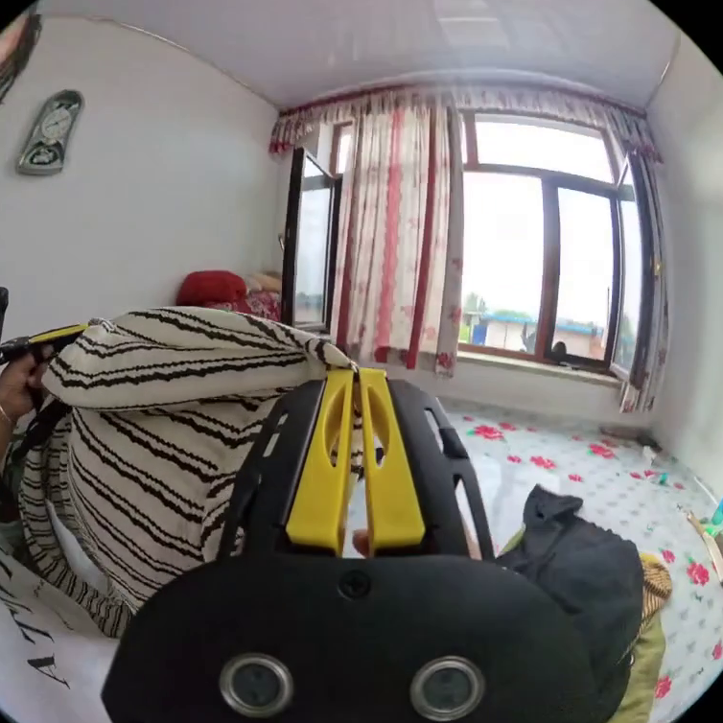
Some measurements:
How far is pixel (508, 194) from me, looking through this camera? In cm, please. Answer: about 153.8 cm
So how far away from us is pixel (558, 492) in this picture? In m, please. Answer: about 0.842 m
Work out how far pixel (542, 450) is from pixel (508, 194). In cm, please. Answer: about 166.4 cm
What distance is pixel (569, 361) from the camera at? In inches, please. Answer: about 63.2 in
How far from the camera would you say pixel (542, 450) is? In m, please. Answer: about 1.193 m
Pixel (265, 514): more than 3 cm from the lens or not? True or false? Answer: true
